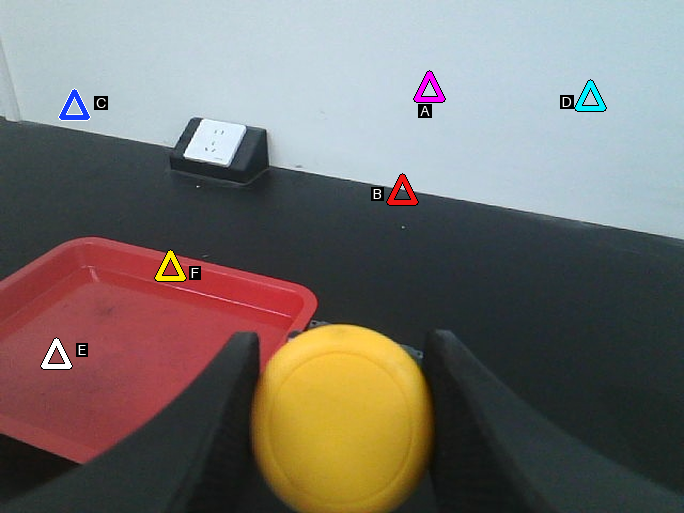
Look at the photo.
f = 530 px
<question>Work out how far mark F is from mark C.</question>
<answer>approx. 61.9 cm</answer>
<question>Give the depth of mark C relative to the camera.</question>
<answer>approx. 105.6 cm</answer>
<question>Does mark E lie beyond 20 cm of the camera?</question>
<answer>yes</answer>
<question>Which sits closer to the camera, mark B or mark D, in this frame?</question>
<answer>mark D</answer>
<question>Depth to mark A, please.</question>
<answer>approx. 80.4 cm</answer>
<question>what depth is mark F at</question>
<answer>approx. 62.3 cm</answer>
